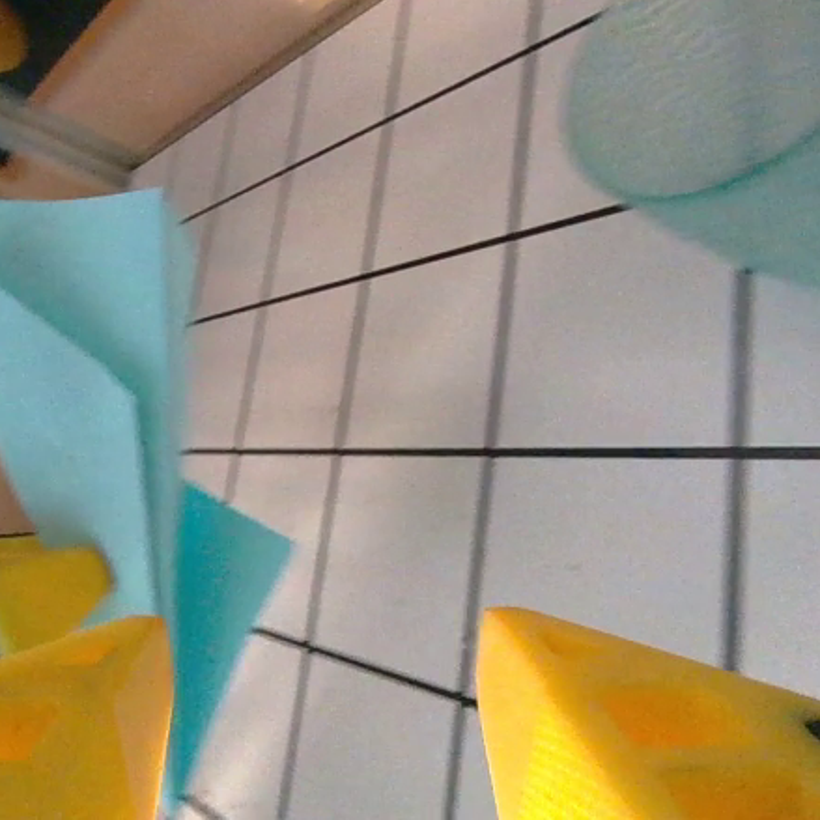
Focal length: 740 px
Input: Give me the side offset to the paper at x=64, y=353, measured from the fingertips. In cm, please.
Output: 7.3 centimetres left or so.
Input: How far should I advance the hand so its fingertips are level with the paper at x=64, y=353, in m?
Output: 0.130 metres along the approach axis.
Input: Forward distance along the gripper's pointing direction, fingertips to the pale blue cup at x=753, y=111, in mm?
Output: Roughly 106 millimetres.
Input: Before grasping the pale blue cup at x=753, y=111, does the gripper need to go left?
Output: no
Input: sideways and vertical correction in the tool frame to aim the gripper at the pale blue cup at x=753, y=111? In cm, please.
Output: Shift 9.8 centimetres right and 5.3 centimetres up.
